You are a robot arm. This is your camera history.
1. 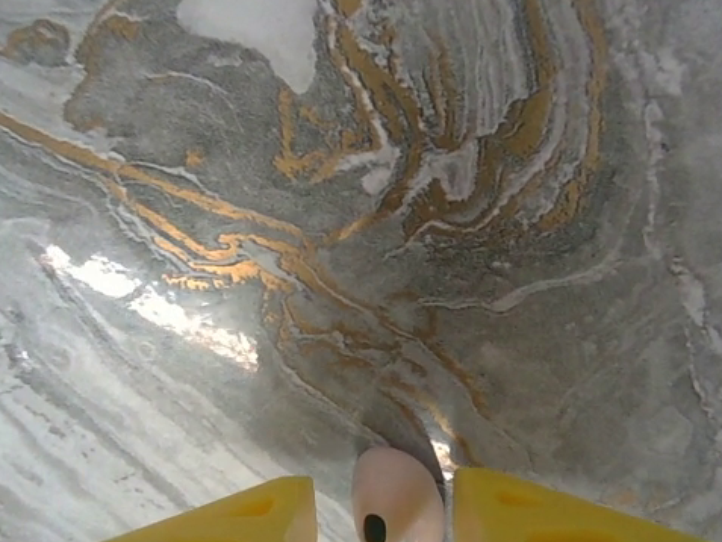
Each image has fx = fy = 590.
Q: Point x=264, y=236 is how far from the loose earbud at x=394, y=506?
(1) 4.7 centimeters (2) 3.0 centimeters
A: 1
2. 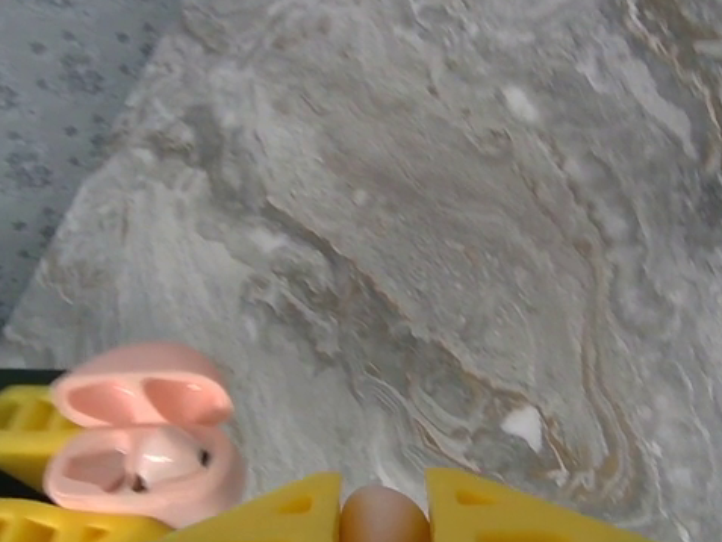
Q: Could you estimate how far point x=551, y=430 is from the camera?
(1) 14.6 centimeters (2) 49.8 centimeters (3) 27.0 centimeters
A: 3
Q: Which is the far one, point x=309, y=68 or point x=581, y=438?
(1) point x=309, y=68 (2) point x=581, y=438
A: 1
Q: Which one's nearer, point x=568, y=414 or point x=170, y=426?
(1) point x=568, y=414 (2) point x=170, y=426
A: 2
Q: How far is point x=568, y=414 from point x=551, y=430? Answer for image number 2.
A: 1.1 centimeters.
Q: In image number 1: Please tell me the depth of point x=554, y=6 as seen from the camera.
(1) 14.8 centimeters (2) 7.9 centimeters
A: 2
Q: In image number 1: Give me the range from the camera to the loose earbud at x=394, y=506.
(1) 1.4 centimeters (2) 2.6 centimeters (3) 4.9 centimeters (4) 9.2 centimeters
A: 4
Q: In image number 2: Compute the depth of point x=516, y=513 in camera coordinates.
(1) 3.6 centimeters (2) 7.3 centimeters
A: 2
